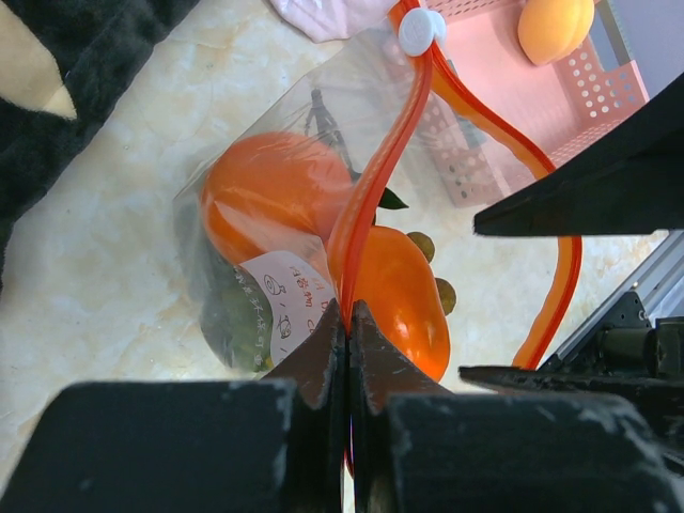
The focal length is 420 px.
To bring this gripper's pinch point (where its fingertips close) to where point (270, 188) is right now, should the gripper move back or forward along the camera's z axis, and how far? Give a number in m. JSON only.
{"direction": "forward", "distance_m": 0.039}

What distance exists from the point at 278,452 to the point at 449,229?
0.44 meters

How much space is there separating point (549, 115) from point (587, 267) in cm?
20.8

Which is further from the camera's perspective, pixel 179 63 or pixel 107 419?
pixel 179 63

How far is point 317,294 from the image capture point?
0.17 metres

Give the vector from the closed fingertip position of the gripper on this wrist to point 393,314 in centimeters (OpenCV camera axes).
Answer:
(1.8, 0.4, 1.8)

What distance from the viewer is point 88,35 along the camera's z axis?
24.6cm

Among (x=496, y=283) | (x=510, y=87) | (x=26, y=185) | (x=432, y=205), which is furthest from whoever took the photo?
(x=510, y=87)

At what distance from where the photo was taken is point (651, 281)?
2.022 feet

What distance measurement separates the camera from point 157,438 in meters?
0.03

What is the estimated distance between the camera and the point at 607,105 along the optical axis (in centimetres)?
53.6

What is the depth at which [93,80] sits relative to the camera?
10.08 inches

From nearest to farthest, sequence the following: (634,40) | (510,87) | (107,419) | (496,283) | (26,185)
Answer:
(107,419) < (26,185) < (496,283) < (510,87) < (634,40)

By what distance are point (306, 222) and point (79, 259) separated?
21.9cm

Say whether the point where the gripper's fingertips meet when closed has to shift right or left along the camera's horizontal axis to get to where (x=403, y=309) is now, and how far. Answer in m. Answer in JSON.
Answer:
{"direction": "right", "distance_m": 0.022}

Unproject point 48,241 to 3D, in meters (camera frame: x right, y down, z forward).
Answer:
(-0.212, -0.012, 0.293)

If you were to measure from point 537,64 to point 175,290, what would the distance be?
0.51m

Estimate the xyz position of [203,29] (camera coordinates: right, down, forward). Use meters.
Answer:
(-0.124, -0.196, 0.356)

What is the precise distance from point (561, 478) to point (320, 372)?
0.06 meters

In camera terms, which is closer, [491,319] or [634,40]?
[491,319]

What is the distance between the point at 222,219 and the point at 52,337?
0.19 m

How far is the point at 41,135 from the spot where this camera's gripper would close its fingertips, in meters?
0.22

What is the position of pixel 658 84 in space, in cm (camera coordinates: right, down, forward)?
(46.7, -25.9, 61.9)

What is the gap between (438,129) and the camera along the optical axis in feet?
1.38

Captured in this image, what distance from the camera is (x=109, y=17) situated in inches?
10.07

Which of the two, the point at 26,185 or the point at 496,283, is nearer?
the point at 26,185

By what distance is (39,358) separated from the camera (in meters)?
0.28
